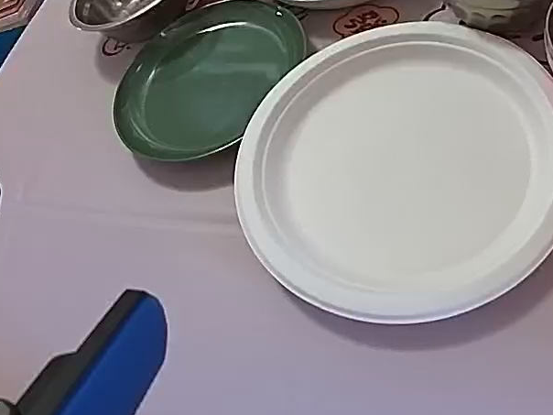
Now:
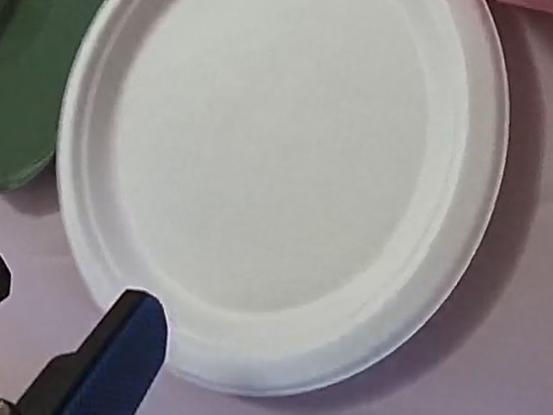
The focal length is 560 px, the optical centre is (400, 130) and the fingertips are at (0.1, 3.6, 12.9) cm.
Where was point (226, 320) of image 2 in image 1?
[365, 275]
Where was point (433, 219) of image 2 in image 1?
[527, 231]
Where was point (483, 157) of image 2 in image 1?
out of view
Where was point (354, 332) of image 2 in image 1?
[458, 289]
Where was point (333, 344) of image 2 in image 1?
[442, 295]
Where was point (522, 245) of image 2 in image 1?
out of view
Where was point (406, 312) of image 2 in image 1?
[496, 283]
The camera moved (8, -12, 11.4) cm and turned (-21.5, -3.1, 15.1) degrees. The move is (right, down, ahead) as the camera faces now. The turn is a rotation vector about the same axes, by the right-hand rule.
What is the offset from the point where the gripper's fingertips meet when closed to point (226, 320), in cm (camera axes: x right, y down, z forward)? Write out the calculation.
Match in image 1: (365, 275)
Lens distortion: large, but it mostly cancels out here
Corrected for the turn = (365, 275) rotated by (21.5, 3.1, -15.1) degrees = (406, 64)
Shift in y = 64 − 320 = -256 px
Pixels from centre = 64 − 130 = -66 px
Depth = (focal length × move down − pixels from centre × move ahead) / shift = (560 × (-12) − (-66) × 11.4) / (-256) = (-6720 − (-752.4)) / (-256) = -5967.6 / (-256) = 23.3 cm
Right of the camera ≈ -7.8 cm
Down from the camera ≈ 8.5 cm
Offset = (right, down, depth) − fingertips = (-7.8, 8.5, 23.3) − (0.1, 3.6, 12.9) = (-7.9, 4.9, 10.4) cm
If I closed now, would that point be between the fingertips? no
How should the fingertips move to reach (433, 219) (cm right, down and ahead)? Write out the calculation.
Match in image 1: (527, 231)
Lens distortion: small
Corrected for the turn = (527, 231) rotated by (21.5, 3.1, -15.1) degrees = (556, -22)
Shift in y = -22 − 219 = -241 px
Pixels from centre = -22 − 130 = -152 px
Depth = (focal length × move down − pixels from centre × move ahead) / shift = (560 × (-12) − (-152) × 11.4) / (-241) = (-6720 − (-1732.8)) / (-241) = -4987.2 / (-241) = 20.7 cm
Right of the camera = (x − centre x) × depth / focal length = (433 − 400) × 20.7 / 560 = 1.2 cm
Down from the camera = (y − centre y) × depth / focal length = (219 − 130) × 20.7 / 560 = 3.3 cm
Offset = (right, down, depth) − fingertips = (1.2, 3.3, 20.7) − (0.1, 3.6, 12.9) = (1.1, -0.3, 7.8) cm
If I closed now, would that point be between the fingertips? no
